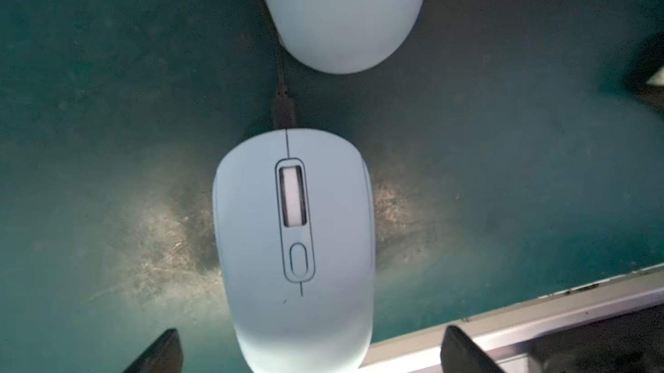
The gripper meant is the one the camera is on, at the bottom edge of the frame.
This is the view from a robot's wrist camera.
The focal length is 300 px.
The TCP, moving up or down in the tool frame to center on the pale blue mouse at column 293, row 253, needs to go 23 millimetres up.
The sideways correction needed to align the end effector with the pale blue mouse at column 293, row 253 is 9 millimetres left.
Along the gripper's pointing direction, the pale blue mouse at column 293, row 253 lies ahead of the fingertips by 18 millimetres.
